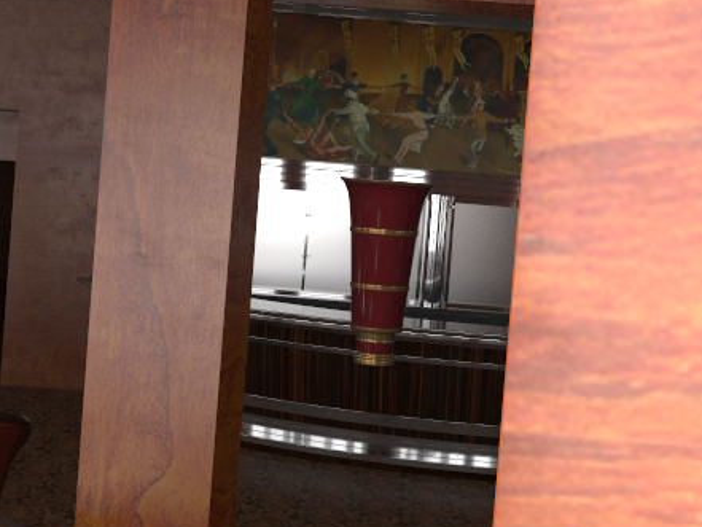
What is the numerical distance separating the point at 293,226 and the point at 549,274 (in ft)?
40.4

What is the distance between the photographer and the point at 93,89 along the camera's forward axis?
12744mm

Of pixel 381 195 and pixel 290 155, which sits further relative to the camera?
pixel 290 155

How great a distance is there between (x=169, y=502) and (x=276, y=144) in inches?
378

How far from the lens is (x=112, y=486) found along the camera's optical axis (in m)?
3.56

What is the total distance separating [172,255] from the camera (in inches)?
138

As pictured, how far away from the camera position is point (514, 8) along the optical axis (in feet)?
11.3

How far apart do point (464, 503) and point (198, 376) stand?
5933mm

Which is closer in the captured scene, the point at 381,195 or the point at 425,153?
the point at 381,195

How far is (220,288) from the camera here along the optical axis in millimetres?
3489

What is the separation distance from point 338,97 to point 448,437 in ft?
13.1

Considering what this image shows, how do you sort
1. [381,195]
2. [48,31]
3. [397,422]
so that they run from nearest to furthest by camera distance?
[381,195] → [397,422] → [48,31]

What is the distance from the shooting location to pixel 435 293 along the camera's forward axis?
13.0 m

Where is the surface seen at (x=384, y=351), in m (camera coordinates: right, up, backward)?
(0.14, -0.36, -5.78)

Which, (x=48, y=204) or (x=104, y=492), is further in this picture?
(x=48, y=204)

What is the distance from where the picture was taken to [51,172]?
12.8 metres

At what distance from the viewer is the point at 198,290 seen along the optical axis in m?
3.50

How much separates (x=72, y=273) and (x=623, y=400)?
1219 cm

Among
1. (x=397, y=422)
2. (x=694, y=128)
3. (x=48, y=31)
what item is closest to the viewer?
(x=694, y=128)

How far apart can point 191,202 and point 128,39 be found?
433 millimetres

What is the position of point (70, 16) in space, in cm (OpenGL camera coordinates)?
(-248, 219, -1272)

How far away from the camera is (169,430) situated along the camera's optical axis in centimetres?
353

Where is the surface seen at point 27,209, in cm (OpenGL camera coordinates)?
(-287, 49, -1282)
